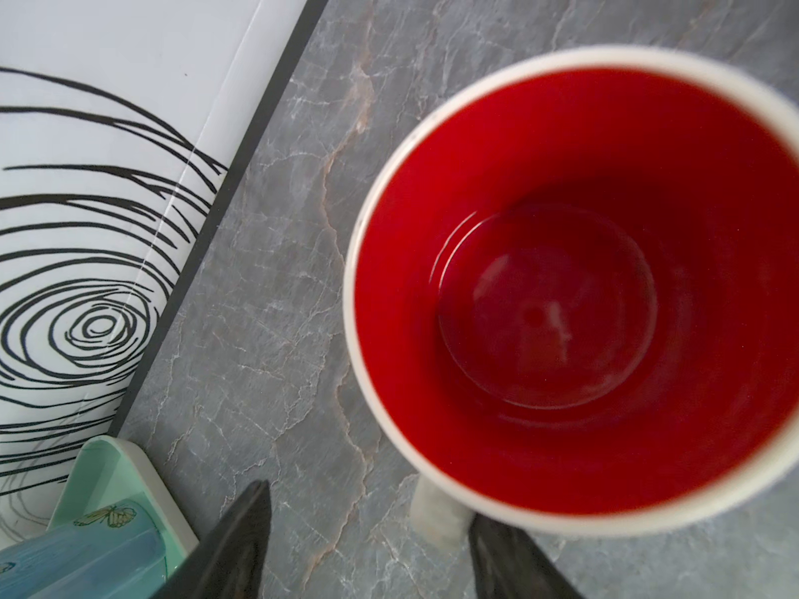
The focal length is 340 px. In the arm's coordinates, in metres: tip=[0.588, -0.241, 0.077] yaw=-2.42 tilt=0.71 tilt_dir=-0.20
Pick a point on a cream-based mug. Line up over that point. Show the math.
Cream-based mug: at (599, 263)
Spot straight below the gripper: (431, 435)
Offset right in the image ≈ 0.067 m
Offset up in the image ≈ 0.067 m
Image right, in the arm's axes = (cos(yaw), sin(yaw)) = (cos(-2.42), sin(-2.42)) = (-0.751, -0.661)
Image up, in the arm's axes = (-sin(yaw), cos(yaw)) = (0.661, -0.751)
Move = offset right · image right + offset up · image up = 0.067 · (-0.751, -0.661) + 0.067 · (0.661, -0.751) = (-0.006, -0.095) m
New position = tip + move = (0.588, -0.241) + (-0.006, -0.095) = (0.582, -0.336) m
Distance to move = √((-0.006)² + (-0.095)²) = 0.095 m
Lined up before moving (within 0.02 m)? 0.095 ≥ 0.02, so no
